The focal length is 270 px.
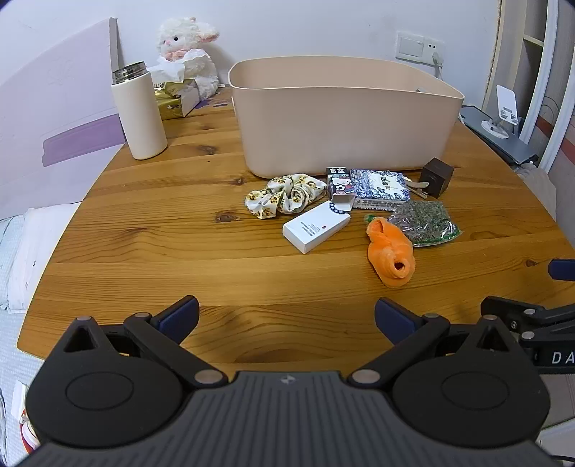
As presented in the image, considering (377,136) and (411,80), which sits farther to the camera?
(411,80)

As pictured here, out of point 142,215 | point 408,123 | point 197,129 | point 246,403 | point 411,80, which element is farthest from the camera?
point 197,129

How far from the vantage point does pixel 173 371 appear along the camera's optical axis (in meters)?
0.062

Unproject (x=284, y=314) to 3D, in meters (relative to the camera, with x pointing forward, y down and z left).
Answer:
(0.203, 0.062, 0.002)

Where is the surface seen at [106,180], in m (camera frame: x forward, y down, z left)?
(0.350, -0.087, 0.288)

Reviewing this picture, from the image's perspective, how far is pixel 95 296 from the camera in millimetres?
210

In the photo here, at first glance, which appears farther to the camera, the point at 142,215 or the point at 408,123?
the point at 142,215

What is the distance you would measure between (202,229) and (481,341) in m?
0.255

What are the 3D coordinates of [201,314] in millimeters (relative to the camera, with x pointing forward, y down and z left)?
(202, 64, 70)

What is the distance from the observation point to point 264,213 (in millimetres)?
266

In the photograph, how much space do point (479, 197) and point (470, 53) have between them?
69.2 cm

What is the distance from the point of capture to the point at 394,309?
115mm

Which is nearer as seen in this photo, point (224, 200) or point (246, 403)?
point (246, 403)

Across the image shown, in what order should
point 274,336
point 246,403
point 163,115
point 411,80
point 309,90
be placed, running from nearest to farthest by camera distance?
point 246,403 → point 274,336 → point 309,90 → point 411,80 → point 163,115

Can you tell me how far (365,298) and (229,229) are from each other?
0.147 metres

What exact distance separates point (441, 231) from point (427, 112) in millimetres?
140

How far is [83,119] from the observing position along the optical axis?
557mm

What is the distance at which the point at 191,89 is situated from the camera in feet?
1.665

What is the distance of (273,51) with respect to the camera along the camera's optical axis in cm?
60.3

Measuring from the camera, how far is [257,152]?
28.4 cm

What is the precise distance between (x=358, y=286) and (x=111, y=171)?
411 millimetres

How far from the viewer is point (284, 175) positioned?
310 mm

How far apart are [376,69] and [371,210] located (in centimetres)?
29.0
